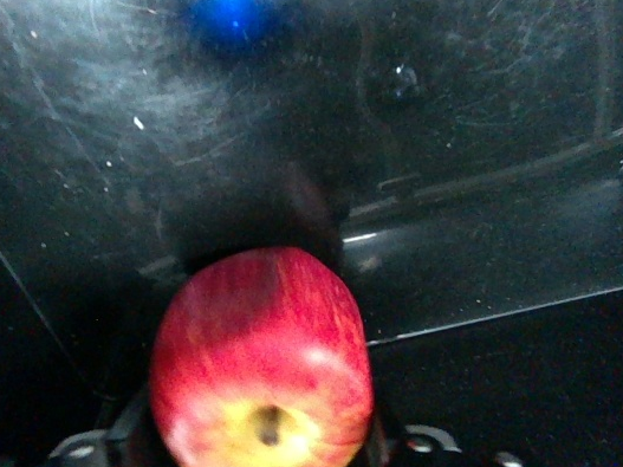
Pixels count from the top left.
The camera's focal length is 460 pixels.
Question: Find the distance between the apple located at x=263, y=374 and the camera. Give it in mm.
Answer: 117 mm

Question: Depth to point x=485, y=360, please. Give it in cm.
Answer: 18.5 cm

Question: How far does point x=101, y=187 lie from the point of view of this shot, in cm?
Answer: 15.0 cm

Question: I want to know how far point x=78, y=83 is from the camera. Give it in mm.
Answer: 132 mm

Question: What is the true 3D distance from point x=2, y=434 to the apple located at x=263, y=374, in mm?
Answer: 107 mm

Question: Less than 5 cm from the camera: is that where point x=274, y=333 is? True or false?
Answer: false

